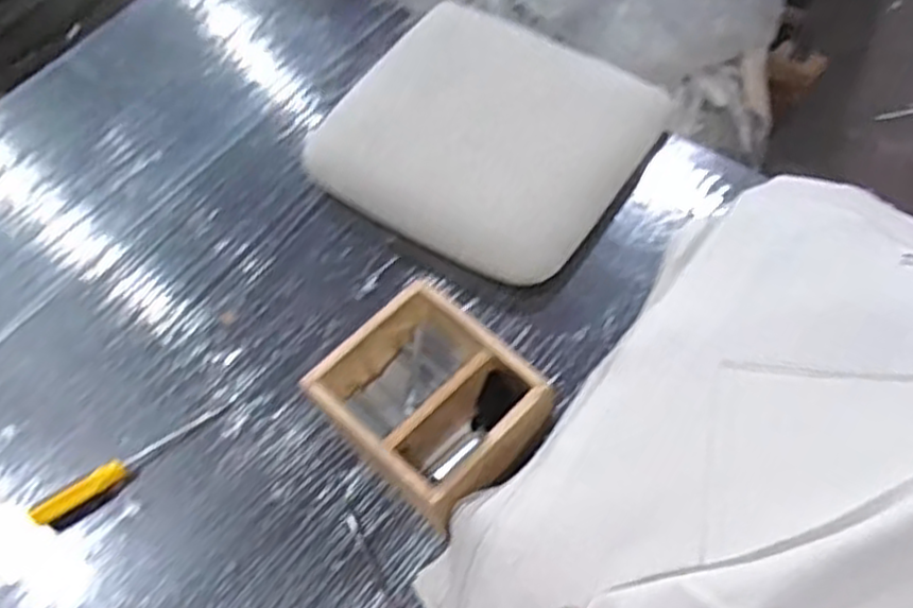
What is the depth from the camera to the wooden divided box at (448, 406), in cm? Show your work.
Edges: (361, 325), (509, 473)
Real size across the line of sight ≈ 24.3 cm
Apparent size = √((509 - 361)² + (473 - 325)²) = 209 px
Focal length ≈ 770 px
Depth = focal length · real size / apparent size = 770 · 24.3 / 209 = 89.5 cm
